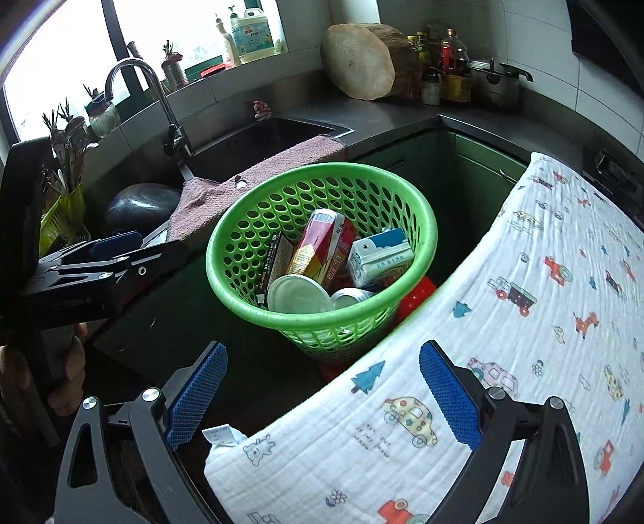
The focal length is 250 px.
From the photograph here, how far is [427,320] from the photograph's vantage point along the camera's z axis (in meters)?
0.193

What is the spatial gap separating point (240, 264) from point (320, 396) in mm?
225

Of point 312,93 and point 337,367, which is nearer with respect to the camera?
point 337,367

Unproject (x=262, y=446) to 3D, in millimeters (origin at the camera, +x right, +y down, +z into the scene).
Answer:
(-45, 130, 152)

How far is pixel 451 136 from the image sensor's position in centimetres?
56.4

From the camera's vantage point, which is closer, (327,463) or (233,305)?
(327,463)

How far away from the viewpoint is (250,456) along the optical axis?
0.147 m

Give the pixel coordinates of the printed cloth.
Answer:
(543, 322)

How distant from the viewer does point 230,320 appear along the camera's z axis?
530 mm

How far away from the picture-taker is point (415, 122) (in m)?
0.515

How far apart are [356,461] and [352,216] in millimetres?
352

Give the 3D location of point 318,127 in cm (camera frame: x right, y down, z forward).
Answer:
(-0.8, -38.1, 56.2)

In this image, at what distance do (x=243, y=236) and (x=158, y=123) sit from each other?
628 millimetres

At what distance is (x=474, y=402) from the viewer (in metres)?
0.063

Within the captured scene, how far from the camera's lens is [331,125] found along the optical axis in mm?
541

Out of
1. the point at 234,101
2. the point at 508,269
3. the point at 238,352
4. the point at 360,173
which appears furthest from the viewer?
the point at 234,101

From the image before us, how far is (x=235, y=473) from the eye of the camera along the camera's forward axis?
5.42 inches

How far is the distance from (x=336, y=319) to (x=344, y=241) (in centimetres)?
17.7
